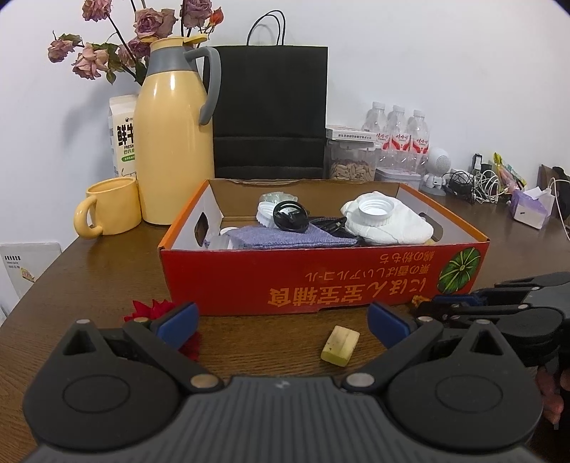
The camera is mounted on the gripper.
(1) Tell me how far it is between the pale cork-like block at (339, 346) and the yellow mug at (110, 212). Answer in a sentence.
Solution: The estimated distance from the yellow mug at (110, 212) to the pale cork-like block at (339, 346) is 378 millimeters.
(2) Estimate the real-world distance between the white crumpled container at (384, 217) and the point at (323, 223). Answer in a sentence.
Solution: In the real scene, the white crumpled container at (384, 217) and the point at (323, 223) are separated by 84 millimeters, point to point.
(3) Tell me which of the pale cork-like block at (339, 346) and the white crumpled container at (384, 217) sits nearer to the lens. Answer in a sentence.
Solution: Weighing the pale cork-like block at (339, 346) against the white crumpled container at (384, 217) for camera distance, the nearer is the pale cork-like block.
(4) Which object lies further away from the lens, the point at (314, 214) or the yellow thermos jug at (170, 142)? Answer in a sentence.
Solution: In this photo, of the point at (314, 214) and the yellow thermos jug at (170, 142), the more distant one is the point at (314, 214).
